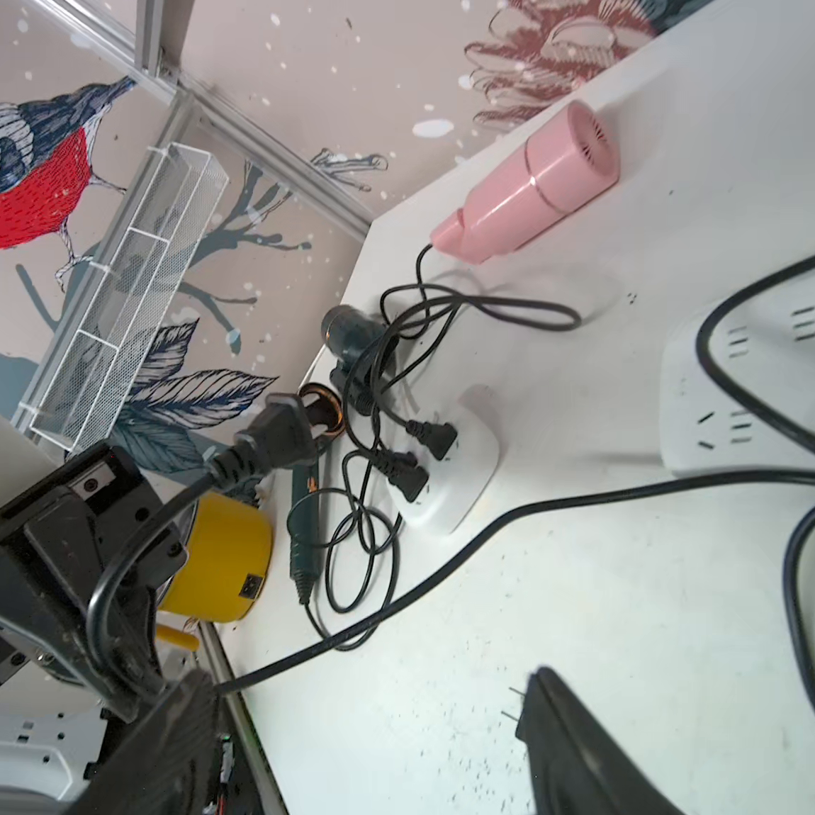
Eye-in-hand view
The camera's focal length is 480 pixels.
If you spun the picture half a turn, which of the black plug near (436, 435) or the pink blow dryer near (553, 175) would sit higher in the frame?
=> the black plug
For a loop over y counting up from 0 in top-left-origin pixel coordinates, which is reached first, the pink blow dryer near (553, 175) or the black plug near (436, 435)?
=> the pink blow dryer
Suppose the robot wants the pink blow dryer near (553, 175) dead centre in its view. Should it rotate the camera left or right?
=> right
